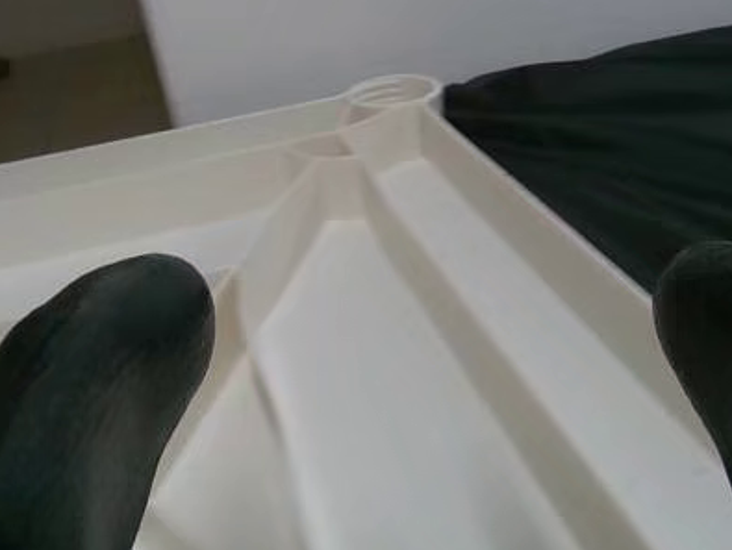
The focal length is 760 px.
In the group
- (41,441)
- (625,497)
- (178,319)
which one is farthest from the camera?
(625,497)

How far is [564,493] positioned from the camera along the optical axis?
0.662 feet

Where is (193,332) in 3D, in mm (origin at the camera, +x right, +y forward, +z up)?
(-21, 93, -7)

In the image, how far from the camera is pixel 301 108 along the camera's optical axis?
433 mm

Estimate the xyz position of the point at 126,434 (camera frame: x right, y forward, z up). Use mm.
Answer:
(-24, 77, -16)

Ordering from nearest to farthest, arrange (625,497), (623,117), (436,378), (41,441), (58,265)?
(41,441)
(625,497)
(436,378)
(58,265)
(623,117)

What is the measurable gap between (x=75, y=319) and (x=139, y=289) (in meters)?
0.010

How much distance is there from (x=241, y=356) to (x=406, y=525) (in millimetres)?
92

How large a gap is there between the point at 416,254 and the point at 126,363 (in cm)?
24.9

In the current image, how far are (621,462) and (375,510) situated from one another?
0.223 ft

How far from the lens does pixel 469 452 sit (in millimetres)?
221

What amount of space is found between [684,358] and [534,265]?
0.655 feet

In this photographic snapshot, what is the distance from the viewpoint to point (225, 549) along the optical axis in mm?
195

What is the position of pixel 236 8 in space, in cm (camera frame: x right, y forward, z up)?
(-7.8, 45.2, 16.1)

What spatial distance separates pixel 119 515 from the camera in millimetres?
76

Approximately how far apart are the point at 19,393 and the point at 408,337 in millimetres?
215

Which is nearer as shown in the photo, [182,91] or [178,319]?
[178,319]

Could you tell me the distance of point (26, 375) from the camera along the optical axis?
0.221ft

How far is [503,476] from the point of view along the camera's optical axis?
0.211 meters

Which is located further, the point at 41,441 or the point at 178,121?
the point at 178,121

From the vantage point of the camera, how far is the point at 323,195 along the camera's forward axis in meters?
0.367

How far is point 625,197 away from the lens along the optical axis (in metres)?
0.364
